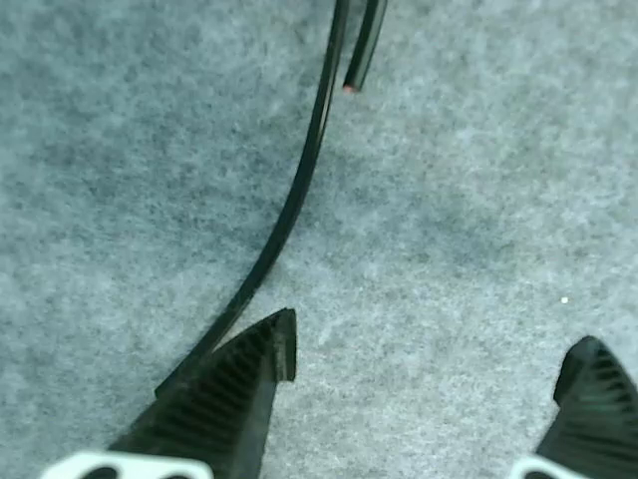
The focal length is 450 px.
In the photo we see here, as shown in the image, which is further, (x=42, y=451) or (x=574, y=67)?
(x=42, y=451)

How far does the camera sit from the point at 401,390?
0.144 metres

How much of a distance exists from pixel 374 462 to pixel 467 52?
5.07 inches

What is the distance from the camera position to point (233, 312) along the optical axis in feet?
0.436

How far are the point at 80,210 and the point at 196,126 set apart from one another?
4.1cm

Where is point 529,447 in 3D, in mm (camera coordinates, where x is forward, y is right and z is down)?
(151, 67, 69)

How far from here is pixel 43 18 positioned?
11.4cm

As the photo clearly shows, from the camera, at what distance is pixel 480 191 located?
129 millimetres

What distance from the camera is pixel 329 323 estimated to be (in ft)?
0.450

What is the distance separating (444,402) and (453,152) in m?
0.080

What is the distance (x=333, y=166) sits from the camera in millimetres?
125

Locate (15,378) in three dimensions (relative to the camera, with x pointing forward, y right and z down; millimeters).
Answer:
(137, -96, 42)

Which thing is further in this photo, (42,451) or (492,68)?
(42,451)

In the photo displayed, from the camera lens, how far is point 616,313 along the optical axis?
0.140 m

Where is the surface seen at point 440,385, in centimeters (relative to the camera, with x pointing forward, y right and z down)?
(14.4, 3.5, 4.7)

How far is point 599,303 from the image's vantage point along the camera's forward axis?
13.9 cm

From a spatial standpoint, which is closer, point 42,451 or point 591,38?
point 591,38

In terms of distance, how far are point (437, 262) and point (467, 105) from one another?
0.045m

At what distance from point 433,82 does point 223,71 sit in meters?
0.056

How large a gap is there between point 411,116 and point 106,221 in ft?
0.295

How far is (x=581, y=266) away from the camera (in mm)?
136
